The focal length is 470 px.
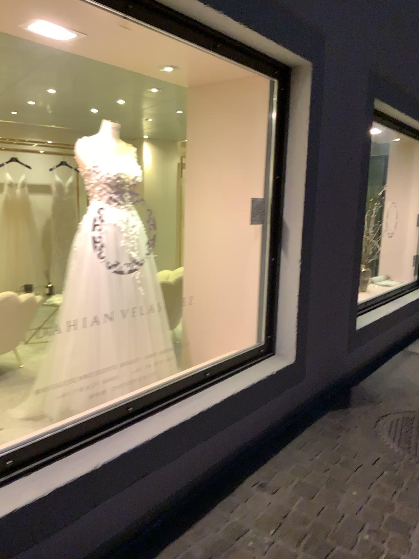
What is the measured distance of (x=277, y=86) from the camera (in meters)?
2.65

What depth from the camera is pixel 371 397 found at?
10.4 ft

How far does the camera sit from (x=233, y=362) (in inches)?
103

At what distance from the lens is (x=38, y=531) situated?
58.8 inches

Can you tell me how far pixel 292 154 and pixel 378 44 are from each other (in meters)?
1.31

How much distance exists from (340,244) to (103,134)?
169cm

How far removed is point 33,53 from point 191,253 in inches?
62.8

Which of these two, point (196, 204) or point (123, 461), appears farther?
point (196, 204)

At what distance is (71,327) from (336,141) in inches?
78.2

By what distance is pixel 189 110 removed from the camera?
3055 mm

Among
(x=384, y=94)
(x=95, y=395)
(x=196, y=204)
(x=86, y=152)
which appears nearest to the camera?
(x=86, y=152)

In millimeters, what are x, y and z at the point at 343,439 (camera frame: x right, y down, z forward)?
(739, 885, 2604)

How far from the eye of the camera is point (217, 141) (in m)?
2.91

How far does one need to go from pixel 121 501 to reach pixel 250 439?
906 millimetres

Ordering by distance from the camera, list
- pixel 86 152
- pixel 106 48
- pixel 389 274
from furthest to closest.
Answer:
pixel 389 274 > pixel 86 152 > pixel 106 48

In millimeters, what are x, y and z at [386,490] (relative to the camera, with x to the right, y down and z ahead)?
(816, 968, 2169)

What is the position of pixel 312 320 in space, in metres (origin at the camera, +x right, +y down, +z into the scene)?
(0.65, 0.26, 2.96)

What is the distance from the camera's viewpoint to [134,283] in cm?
236

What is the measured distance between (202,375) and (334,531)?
91 cm

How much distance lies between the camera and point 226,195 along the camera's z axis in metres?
2.91

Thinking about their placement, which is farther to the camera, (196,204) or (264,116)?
(196,204)

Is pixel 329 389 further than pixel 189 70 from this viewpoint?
Yes

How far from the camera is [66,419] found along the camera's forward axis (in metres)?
1.81
